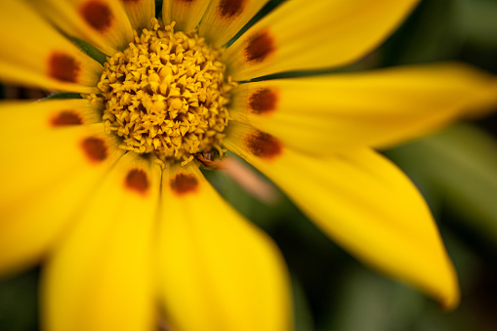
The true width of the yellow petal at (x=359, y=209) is 1 cm.
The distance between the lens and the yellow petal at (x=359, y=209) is 9 cm.
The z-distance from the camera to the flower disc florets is 10 cm.
